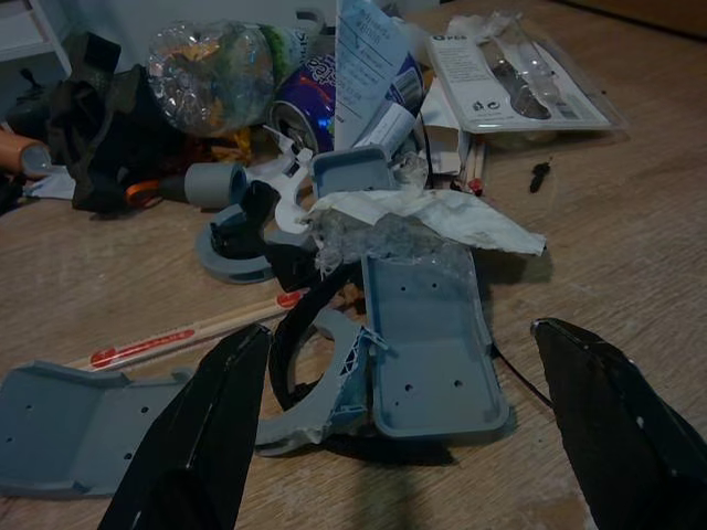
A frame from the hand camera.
In this image, the depth of the blister pack at x=519, y=77 is roughly 0.34m.
The camera sees the bottle at x=211, y=72 at a depth of 0.26m.
The crumpled tissue at x=442, y=215 is at a depth of 0.21m.
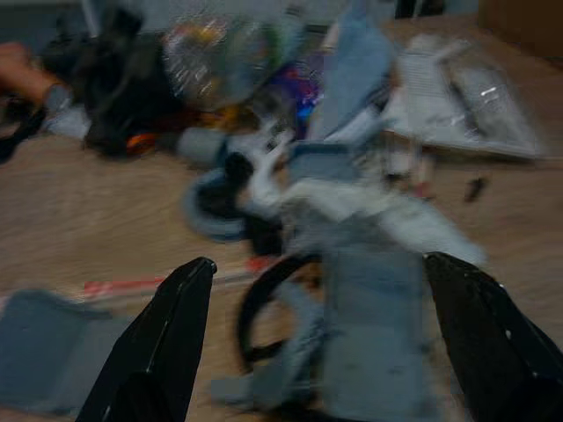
In this image, the depth of the grey scrap at x=375, y=325 is roughly 0.18m.
The camera sees point x=211, y=402 at a depth of 0.16m.
Point x=497, y=156 is at a depth of 0.30m.
